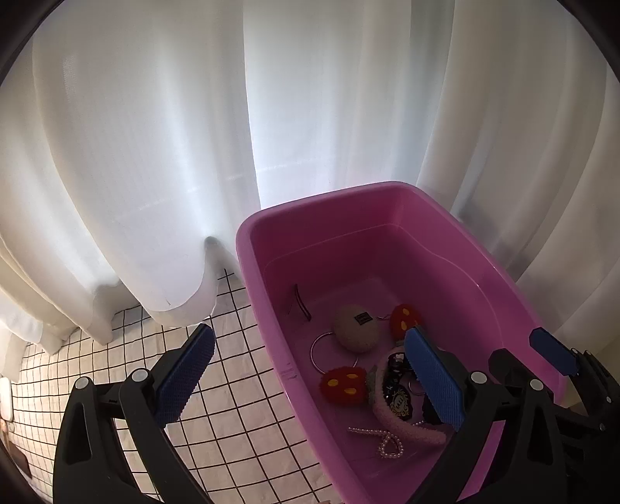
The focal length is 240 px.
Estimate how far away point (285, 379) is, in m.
0.145
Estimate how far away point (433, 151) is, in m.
0.283
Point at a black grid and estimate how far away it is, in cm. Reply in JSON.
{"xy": [233, 407], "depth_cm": 27.5}
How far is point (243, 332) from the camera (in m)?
0.352
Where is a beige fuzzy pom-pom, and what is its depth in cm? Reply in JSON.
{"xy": [357, 328], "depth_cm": 31.4}
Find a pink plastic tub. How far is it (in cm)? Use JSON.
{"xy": [248, 248], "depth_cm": 21.6}
